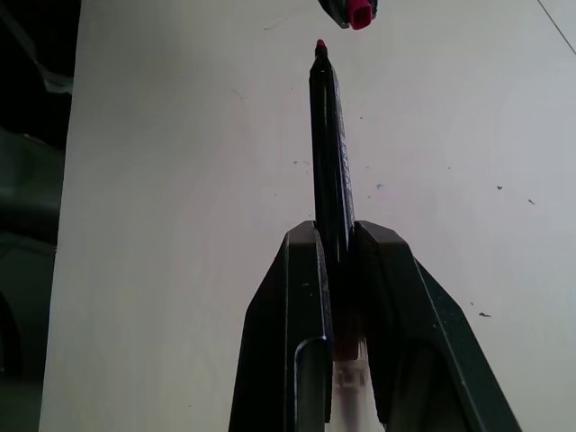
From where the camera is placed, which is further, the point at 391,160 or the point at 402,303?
the point at 391,160

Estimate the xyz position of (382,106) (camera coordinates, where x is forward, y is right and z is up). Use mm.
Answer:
(252, 70, 78)

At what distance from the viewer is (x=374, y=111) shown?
0.25m

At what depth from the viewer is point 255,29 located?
28.2cm

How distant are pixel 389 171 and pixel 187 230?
0.13 metres

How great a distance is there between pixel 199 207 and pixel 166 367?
8.7 cm

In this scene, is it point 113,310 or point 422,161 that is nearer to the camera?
point 113,310

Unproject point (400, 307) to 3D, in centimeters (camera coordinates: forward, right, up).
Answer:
(6.1, 2.0, -1.6)

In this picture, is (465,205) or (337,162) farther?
(465,205)

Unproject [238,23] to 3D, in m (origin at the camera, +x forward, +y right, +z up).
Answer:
(0.284, -0.036, 0.154)

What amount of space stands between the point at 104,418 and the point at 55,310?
0.192 feet

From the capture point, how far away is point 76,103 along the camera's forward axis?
238 mm

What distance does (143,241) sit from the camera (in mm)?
197

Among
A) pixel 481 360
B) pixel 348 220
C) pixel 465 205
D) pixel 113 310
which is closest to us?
pixel 481 360

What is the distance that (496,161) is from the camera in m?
0.24

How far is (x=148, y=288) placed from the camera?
0.18 meters

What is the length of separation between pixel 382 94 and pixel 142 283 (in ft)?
0.67

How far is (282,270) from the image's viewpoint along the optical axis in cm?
7.2

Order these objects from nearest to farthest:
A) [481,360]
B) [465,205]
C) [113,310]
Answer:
[481,360] < [113,310] < [465,205]

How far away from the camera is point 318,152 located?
0.10 m

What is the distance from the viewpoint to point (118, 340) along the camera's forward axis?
17.3 centimetres

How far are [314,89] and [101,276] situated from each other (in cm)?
15.0
